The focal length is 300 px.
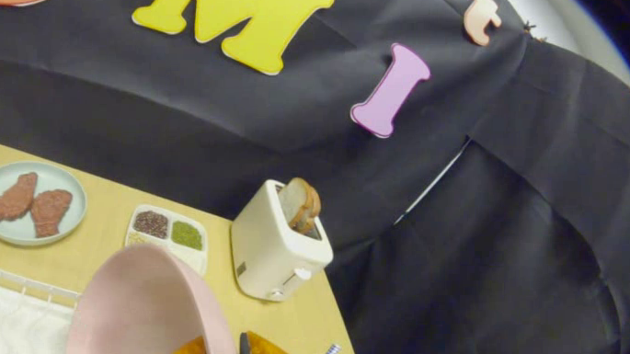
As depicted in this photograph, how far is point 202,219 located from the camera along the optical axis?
0.660 metres

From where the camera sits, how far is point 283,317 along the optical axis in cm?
53.3

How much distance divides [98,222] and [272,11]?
62.7cm

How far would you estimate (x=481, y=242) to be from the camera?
2.624 ft

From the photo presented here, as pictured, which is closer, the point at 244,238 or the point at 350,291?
the point at 244,238

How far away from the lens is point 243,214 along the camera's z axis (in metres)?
0.625

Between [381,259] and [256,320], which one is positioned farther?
[381,259]

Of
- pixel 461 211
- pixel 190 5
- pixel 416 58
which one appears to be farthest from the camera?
pixel 461 211

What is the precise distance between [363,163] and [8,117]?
964 mm

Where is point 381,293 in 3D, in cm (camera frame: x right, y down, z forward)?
(25.9, 45.6, 96.8)

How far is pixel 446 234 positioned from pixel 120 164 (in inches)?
39.06

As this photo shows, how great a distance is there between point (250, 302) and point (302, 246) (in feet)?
0.563

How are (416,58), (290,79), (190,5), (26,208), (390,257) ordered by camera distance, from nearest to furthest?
(26,208) < (190,5) < (290,79) < (416,58) < (390,257)

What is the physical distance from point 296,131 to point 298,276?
40.9cm

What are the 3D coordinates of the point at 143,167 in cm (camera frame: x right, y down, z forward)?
(-41.0, -3.8, 63.3)

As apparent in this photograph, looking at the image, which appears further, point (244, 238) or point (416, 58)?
point (416, 58)

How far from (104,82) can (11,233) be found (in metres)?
0.406

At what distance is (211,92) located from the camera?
0.610 metres

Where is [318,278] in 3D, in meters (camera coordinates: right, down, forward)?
(0.019, 0.299, 0.737)

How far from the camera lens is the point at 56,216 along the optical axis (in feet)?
1.182

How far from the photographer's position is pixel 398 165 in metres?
0.927

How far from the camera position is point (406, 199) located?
1025 millimetres

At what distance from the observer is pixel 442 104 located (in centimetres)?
86.5
